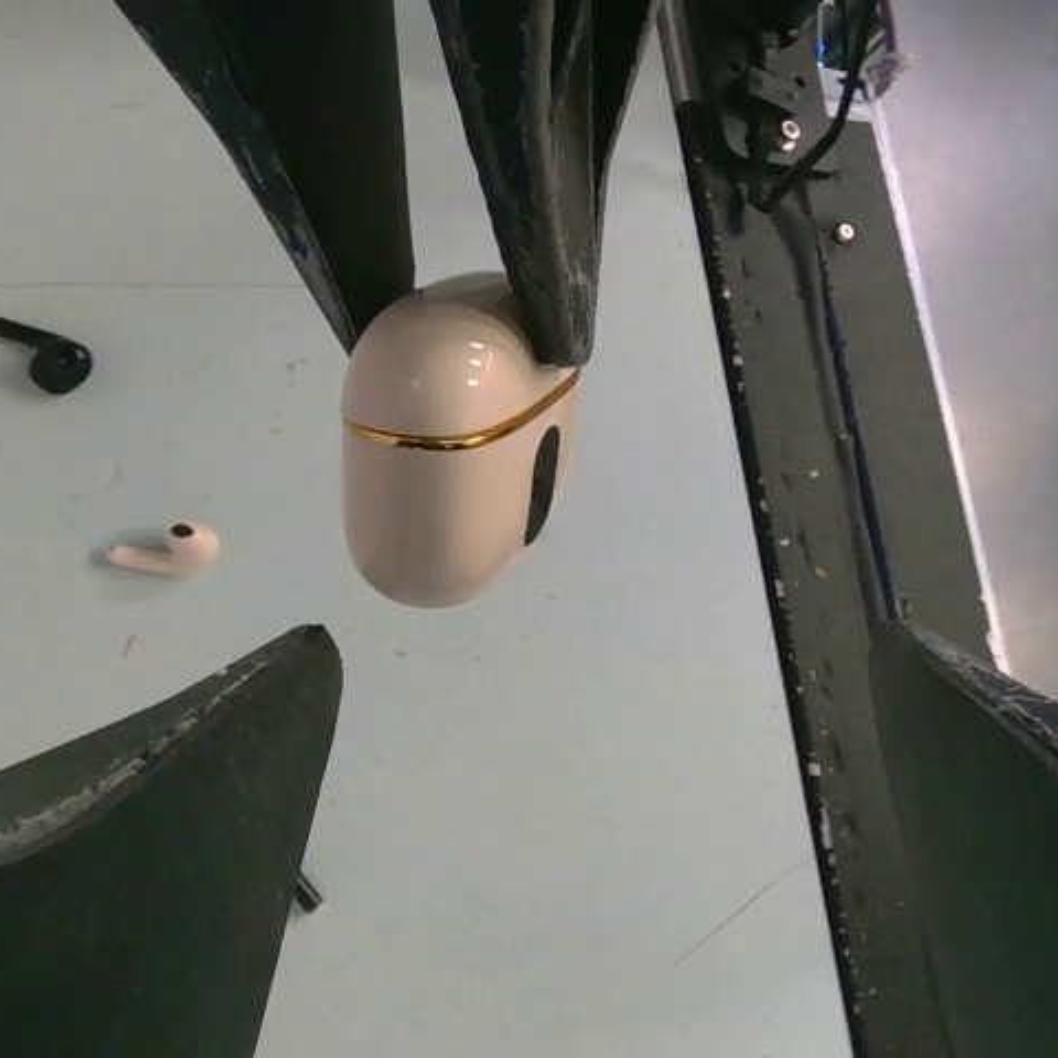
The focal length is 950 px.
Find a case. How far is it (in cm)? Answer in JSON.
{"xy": [444, 463], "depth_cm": 11.9}
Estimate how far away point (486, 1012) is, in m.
0.310
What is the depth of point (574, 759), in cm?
34.6
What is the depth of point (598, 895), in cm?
33.7
